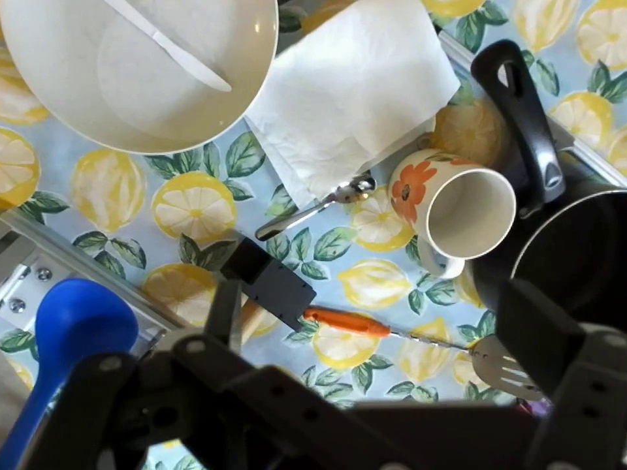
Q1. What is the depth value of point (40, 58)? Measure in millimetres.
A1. 379

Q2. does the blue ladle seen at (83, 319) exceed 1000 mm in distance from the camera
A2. nope

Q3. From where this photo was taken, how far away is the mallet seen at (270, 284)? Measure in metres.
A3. 0.461

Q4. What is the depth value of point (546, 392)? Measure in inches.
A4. 5.4

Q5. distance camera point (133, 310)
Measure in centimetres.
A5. 45.0

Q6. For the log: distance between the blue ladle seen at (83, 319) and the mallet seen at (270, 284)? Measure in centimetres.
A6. 17.2

